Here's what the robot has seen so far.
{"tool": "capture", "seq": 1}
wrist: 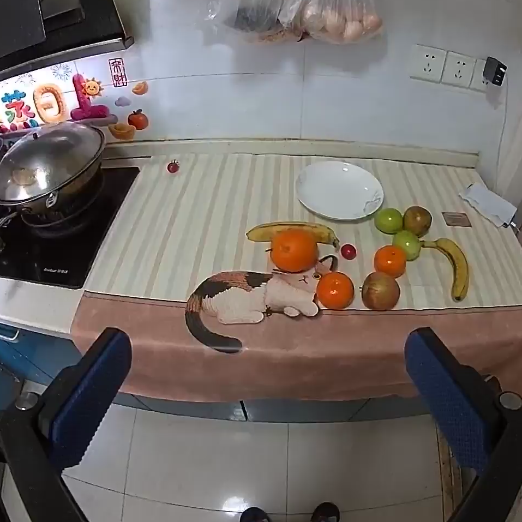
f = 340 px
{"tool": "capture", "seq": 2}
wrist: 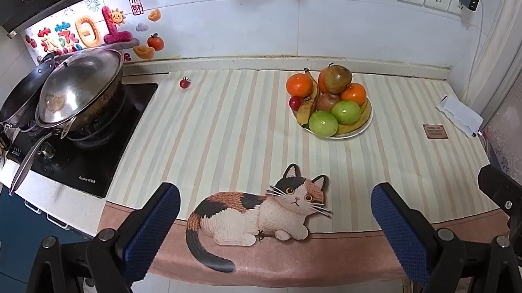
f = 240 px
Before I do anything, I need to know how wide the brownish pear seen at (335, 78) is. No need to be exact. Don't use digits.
Sixty-six millimetres.
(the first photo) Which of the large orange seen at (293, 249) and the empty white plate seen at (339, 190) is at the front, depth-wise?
The large orange.
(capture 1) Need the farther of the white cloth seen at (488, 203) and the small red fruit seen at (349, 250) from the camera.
The white cloth.
